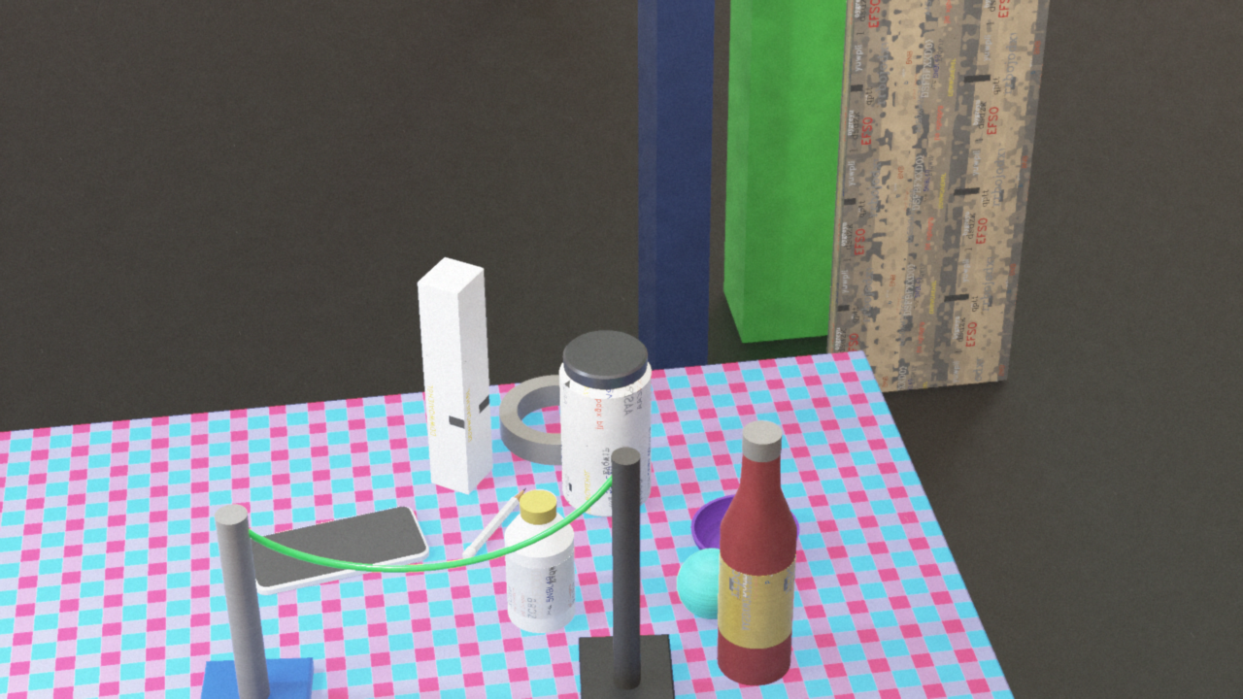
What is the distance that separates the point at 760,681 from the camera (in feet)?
5.901

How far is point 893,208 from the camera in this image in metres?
3.376

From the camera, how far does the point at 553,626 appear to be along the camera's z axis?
1.854m

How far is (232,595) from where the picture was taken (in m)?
1.703

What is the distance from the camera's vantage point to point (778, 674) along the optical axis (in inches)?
70.97

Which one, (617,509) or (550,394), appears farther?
(550,394)

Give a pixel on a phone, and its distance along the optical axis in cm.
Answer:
(339, 543), 193.9 cm

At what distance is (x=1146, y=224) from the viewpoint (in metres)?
3.991

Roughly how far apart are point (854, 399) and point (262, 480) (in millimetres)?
556

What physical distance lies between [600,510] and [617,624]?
0.782ft

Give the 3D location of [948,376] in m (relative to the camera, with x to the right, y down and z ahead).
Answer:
(0.519, 0.042, 3.571)

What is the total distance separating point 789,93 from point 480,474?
1553 millimetres

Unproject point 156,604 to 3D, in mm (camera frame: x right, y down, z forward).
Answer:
(-390, 214, 1887)

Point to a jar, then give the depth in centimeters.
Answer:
[603,413], 190.8 centimeters

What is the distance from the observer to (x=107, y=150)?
4231 mm

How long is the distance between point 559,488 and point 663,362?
1380 mm

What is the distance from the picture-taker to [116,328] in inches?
147.12

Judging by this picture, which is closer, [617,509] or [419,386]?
[617,509]
